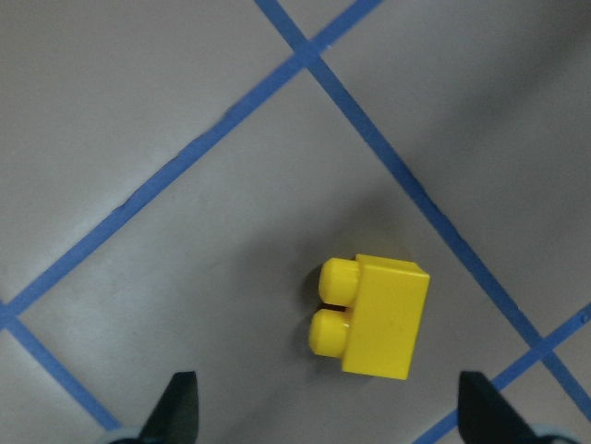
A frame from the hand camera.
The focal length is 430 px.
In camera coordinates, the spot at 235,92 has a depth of 24.7 cm.
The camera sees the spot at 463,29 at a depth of 24.4 cm.
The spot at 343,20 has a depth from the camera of 24.3 cm.
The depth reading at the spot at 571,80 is 24.9 cm.
